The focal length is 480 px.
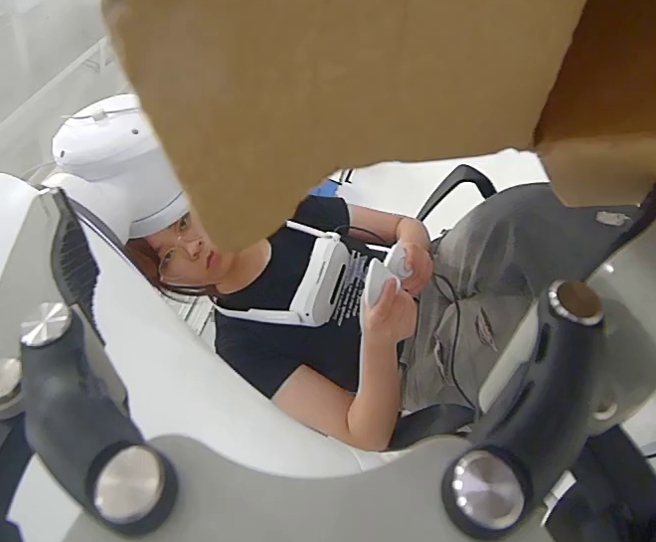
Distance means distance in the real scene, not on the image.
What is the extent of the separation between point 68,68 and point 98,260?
17.326 feet

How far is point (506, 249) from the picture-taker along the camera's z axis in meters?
0.657

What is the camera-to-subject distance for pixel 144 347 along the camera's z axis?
1.129 ft

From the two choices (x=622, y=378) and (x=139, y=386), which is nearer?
(x=622, y=378)

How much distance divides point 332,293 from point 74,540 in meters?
0.771

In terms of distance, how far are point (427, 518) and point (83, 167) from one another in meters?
0.450

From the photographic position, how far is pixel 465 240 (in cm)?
74.8

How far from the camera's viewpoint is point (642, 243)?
8.0 cm

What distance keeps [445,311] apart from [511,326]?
12.9 cm

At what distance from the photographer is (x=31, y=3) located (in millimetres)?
3913

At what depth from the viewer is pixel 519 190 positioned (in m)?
0.642

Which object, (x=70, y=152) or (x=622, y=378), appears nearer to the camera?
(x=622, y=378)

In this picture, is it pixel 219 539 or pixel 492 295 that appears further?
pixel 492 295

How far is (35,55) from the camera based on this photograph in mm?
4290

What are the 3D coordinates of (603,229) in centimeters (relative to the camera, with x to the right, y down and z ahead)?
(33.6, -4.7, 57.2)

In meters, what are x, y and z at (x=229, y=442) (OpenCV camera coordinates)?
(-0.071, 0.118, 0.364)

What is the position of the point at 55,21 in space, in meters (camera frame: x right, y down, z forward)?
(-2.774, -2.440, 4.257)

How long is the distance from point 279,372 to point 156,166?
0.520 meters

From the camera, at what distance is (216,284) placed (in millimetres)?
848

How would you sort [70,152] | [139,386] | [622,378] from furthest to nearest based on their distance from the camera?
[70,152]
[139,386]
[622,378]

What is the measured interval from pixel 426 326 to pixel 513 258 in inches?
9.58

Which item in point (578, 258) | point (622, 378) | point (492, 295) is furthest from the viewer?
point (492, 295)

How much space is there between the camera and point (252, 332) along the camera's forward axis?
35.52 inches
